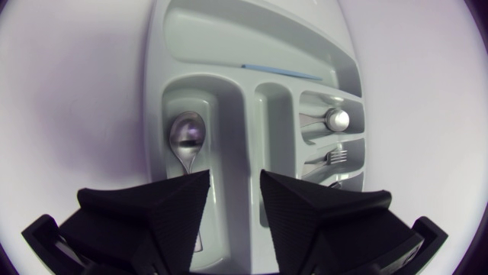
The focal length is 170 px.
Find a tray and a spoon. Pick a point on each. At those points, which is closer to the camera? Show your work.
Tray: pixel (212, 35), depth ≈ 15.2 cm
Spoon: pixel (187, 132), depth ≈ 12.7 cm
Depths: 12.7 < 15.2
Closer to the camera: spoon
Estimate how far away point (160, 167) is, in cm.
9.6
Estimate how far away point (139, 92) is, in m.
0.12
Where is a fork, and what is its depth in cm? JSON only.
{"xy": [336, 156], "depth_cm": 28.1}
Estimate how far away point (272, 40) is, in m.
0.20
